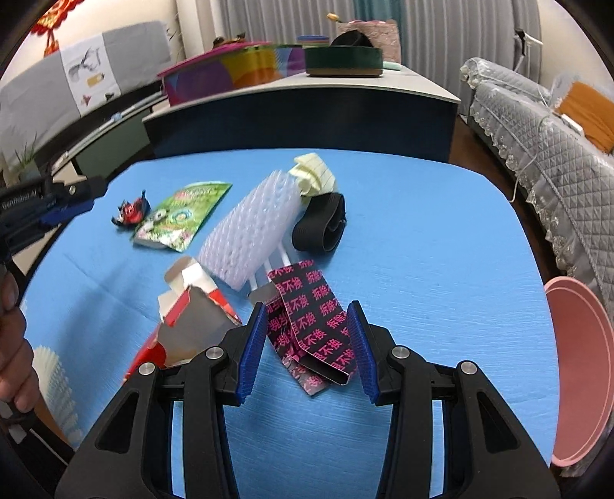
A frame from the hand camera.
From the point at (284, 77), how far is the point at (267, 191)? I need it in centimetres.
About 35.3 centimetres
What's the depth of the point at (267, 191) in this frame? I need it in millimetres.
About 159 millimetres
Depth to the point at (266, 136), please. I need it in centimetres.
About 33.7 centimetres
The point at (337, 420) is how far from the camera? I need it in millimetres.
About 108 millimetres
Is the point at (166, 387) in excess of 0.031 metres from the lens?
Yep
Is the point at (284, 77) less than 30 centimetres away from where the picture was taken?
Nope
